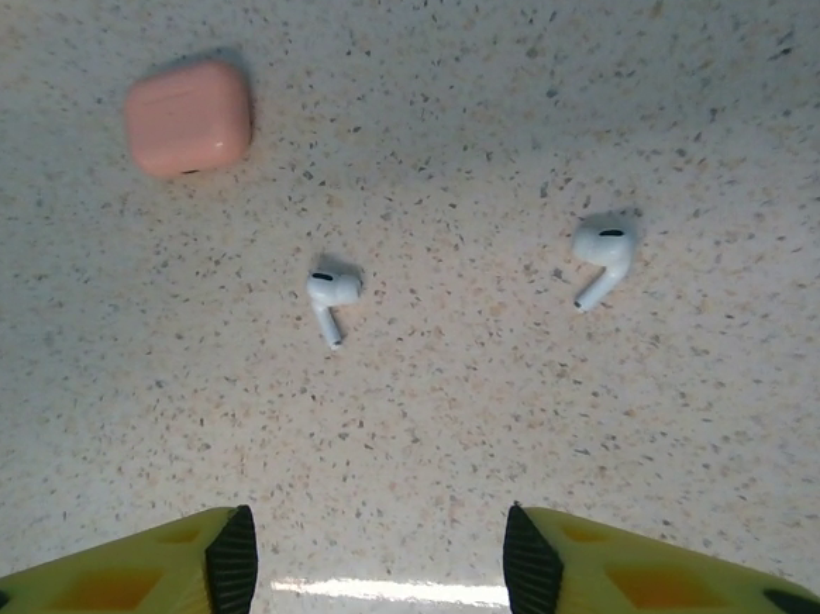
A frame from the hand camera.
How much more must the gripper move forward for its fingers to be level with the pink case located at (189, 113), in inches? approximately 7.1 in
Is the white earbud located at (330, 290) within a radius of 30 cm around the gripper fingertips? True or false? true
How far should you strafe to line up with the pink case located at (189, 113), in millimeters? left 79 mm
